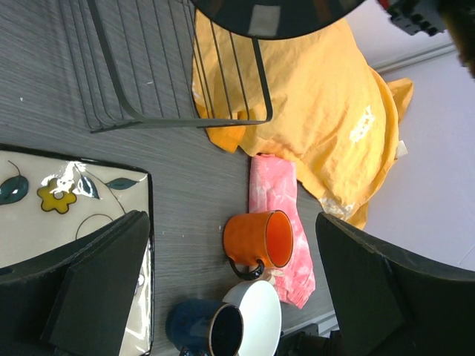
### Would a 4in advance of the TCP along its approach vector fall short of the orange mug? Answer yes or no.
yes

### What distance along the pointing axis separates the jaws from the white bowl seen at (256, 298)? In inches, please.
2.2in

### How far are the tips of the gripper jaws from the dark-blue cup? In inches, please.
9.2in

### My fingers vs the orange mug: how far apart, left to right? In inches, please.
right 1.3in

### How far forward until the jaws are level with the pink cloth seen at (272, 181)? In inches, please.
10.7in

### The white bowl, relative to the gripper: left side or right side?
right

